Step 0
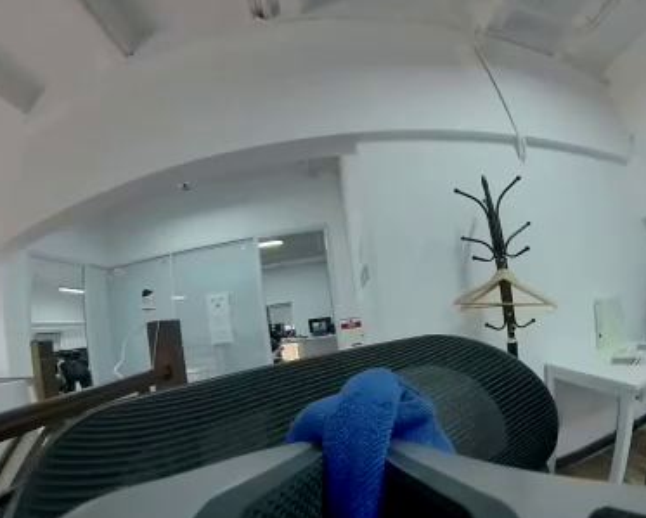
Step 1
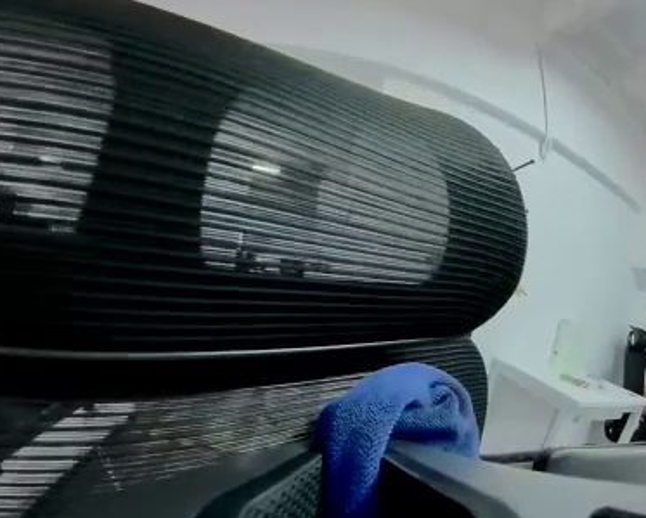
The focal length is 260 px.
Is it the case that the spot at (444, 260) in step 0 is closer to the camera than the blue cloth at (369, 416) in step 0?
No
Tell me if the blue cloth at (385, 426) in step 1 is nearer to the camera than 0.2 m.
Yes
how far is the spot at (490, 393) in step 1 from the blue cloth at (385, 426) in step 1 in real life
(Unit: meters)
1.62 m
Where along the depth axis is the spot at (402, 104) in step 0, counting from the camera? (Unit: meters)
Its depth is about 1.46 m.
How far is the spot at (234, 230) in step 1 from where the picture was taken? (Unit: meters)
About 0.09 m.
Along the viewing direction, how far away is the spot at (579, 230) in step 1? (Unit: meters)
1.30 m.
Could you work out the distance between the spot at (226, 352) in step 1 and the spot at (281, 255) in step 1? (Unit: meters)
Roughly 0.05 m.
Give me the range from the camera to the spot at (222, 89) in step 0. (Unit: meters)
Roughly 1.59 m from the viewpoint.
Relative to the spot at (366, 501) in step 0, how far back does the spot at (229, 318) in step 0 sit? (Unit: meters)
Just about 3.18 m.
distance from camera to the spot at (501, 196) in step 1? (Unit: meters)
About 0.13 m.
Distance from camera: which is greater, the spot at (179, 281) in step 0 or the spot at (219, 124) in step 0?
The spot at (179, 281) in step 0 is deeper.
